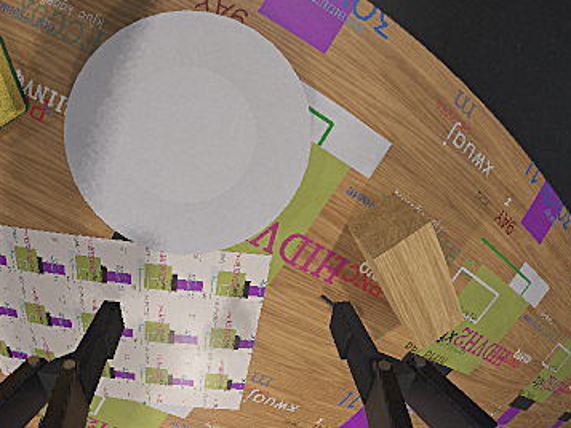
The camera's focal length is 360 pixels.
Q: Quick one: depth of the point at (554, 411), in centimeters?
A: 59.4 cm
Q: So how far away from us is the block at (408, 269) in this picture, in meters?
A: 0.262 m
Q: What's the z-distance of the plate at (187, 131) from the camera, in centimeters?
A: 25.6 cm
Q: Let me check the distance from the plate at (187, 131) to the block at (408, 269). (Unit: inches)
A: 7.6 in
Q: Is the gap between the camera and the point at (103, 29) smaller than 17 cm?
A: no
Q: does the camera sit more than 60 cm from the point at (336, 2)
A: no
